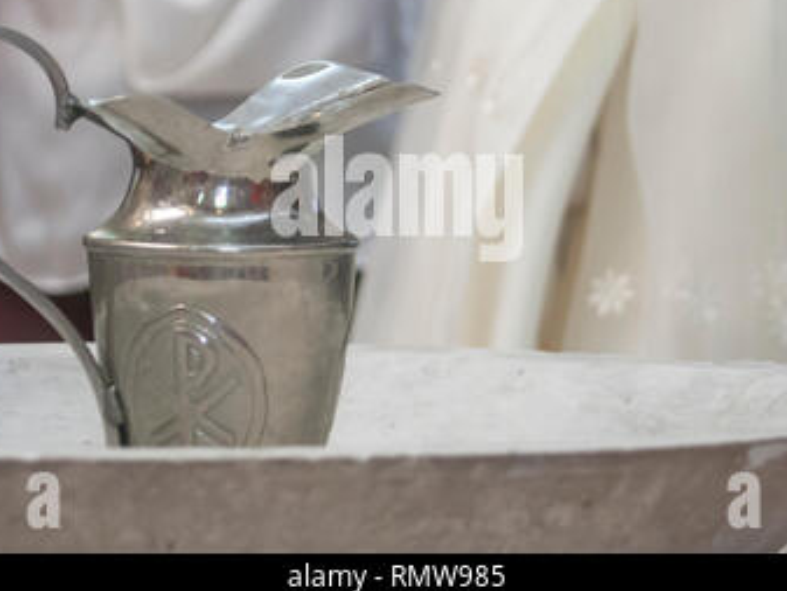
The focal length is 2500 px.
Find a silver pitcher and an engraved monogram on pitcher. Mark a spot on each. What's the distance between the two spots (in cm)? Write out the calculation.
Silver pitcher: pixel (199, 260), depth ≈ 92.7 cm
Engraved monogram on pitcher: pixel (194, 384), depth ≈ 93.0 cm
Offset across the image ≈ 4.6 cm
Depth offset = 93.0 - 92.7 = 0.3 cm
Distance = √(offset across the image² + depth offset²) = √(4.6² + 0.3²) = 4.6 cm
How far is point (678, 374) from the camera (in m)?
0.978
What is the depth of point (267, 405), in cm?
93.3
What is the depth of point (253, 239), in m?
0.941
